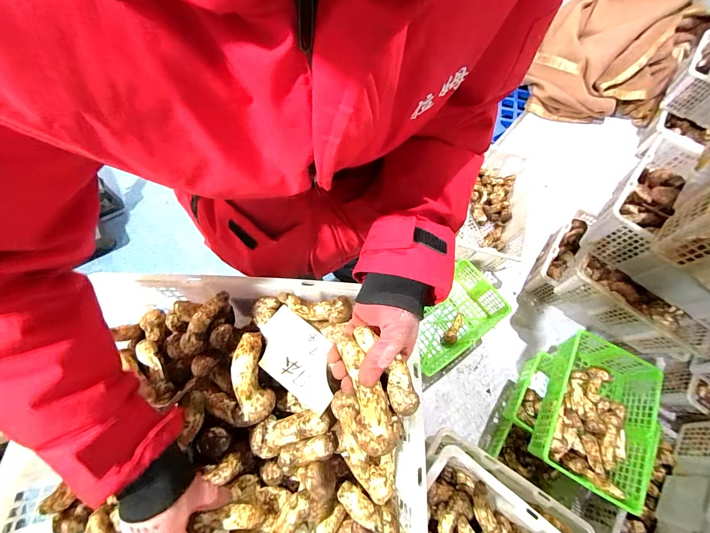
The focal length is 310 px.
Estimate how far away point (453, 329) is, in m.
0.96
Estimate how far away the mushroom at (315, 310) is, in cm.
43.9
